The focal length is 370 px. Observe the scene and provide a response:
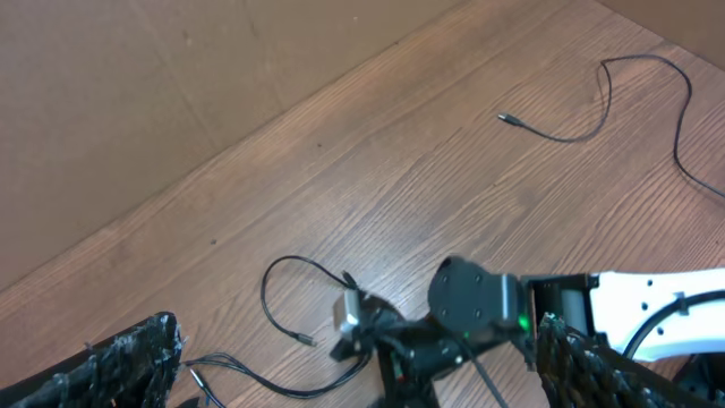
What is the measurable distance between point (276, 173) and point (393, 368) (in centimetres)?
43.4

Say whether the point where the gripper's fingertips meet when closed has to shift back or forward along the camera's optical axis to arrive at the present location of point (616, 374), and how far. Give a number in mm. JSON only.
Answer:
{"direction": "back", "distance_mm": 28}

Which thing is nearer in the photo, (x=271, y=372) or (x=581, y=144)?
(x=271, y=372)

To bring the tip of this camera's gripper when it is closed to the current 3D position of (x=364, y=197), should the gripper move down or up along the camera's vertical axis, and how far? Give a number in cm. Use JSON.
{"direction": "up", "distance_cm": 4.5}

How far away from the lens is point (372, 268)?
58.9cm

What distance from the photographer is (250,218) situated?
63.7cm

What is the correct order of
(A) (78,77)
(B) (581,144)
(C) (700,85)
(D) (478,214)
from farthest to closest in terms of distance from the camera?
(C) (700,85)
(B) (581,144)
(D) (478,214)
(A) (78,77)

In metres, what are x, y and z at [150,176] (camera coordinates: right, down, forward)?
(-0.371, -0.049, 0.635)

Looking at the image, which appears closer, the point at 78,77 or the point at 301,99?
the point at 78,77

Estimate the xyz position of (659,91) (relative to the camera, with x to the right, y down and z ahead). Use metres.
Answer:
(0.595, -0.228, 0.733)

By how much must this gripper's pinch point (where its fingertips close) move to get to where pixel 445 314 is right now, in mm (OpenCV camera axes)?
(67, 55, 201)

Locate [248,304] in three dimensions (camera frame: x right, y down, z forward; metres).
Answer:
(-0.179, 0.155, 0.570)

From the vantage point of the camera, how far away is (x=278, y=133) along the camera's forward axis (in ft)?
2.358

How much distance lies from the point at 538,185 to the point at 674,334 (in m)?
0.422

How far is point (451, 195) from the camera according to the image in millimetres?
642

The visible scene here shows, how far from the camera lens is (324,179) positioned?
666mm

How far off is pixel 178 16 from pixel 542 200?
0.625 meters

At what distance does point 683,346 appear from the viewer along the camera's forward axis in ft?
0.841

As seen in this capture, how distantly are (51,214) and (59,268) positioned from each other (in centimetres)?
10.5

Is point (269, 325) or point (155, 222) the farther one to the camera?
point (155, 222)

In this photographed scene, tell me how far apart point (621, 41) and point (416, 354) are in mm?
846

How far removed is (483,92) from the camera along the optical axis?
746 mm

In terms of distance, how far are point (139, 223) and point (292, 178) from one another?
0.277 metres

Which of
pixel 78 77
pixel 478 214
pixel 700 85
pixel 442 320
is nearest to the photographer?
pixel 442 320

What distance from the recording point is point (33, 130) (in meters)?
0.471

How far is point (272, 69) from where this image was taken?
0.654 m

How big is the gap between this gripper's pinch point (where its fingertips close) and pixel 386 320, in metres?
0.267
